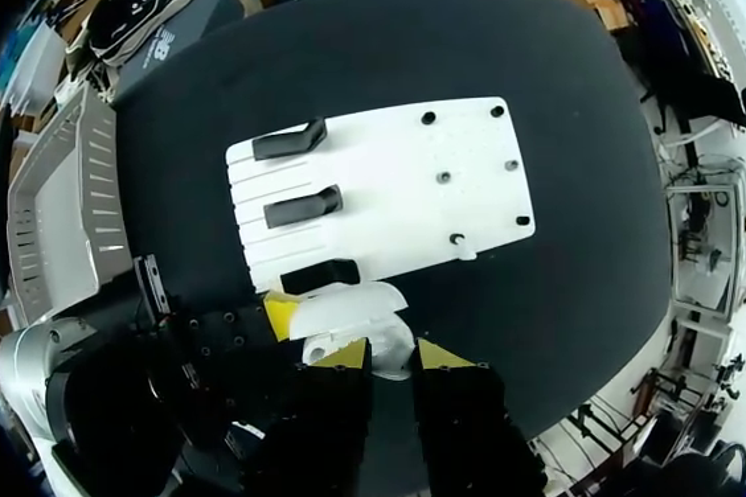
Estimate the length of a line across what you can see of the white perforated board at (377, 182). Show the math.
True size ≈ 15.7 cm
Edge pixels: (364, 113), (396, 273)
Size in pixels = √((396 − 364)² + (273 − 113)²) = 163 px
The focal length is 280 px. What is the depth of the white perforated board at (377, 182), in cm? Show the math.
Distance from the camera = focal length × true size ÷ size in pixels = 280 × 15.7 ÷ 163 = 27.0 cm
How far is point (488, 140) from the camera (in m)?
0.27
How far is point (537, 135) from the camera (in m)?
0.29
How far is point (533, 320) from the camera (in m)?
0.30
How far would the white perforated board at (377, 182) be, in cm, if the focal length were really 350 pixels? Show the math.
Distance from the camera = focal length × true size ÷ size in pixels = 350 × 15.7 ÷ 163 = 33.7 cm
